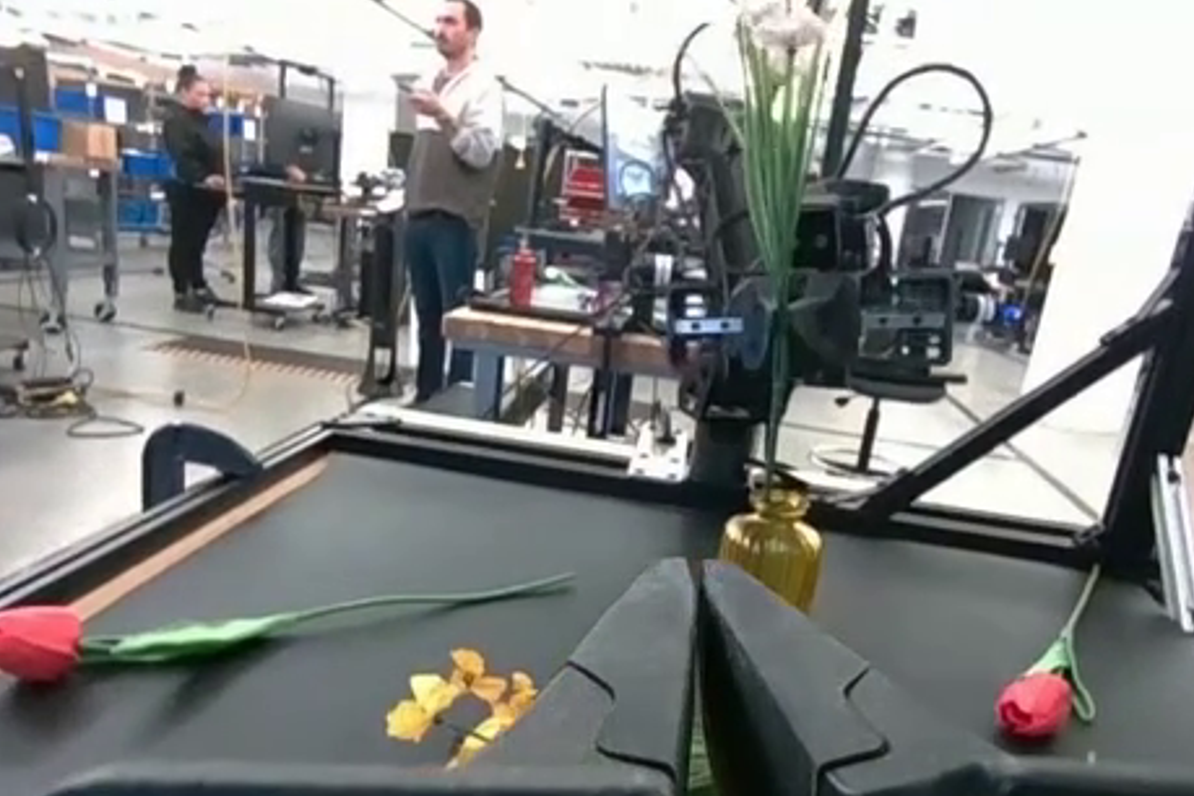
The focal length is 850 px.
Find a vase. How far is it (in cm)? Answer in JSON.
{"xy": [771, 542], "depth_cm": 50.4}
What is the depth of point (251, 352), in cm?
489.5
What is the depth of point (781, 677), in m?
0.073
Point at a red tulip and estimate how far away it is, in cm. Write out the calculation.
Location: (27, 641)
Opposite edges: (20, 607), (20, 677)
Apparent size = 677 − 607 = 70 px
Actual size ≈ 3.5 cm
Distance = focal length × actual size / apparent size = 850 × 3.5 / 70 = 42.5 cm
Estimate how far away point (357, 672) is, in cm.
45.8
